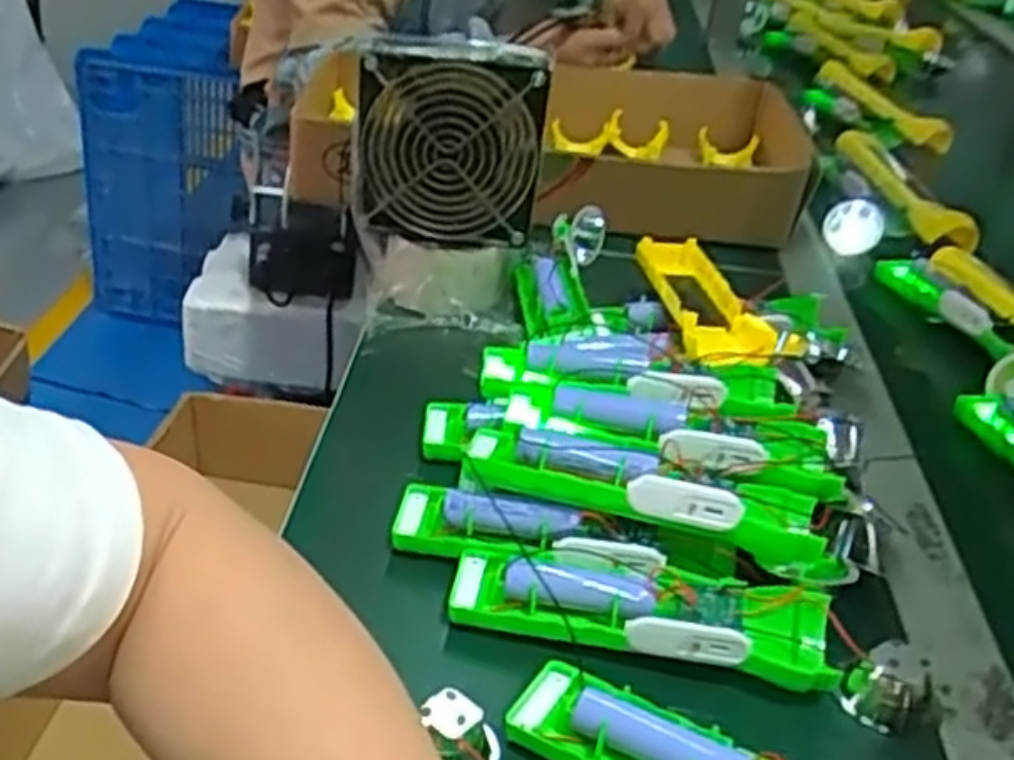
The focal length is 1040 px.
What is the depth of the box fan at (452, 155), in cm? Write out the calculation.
Edges: (454, 37), (454, 249)
Real size ≈ 14.1 cm
Size in the image = 249 − 37 = 212 px
Distance = focal length × real size / size in the image = 1040 × 14.1 / 212 = 69.2 cm
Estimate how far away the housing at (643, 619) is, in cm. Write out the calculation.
Edges: (448, 589), (825, 642)
Real size ≈ 17.1 cm
Size in the image = √((825 − 448)² + (642 − 589)²) = 381 px
Distance = focal length × real size / size in the image = 1040 × 17.1 / 381 = 46.7 cm
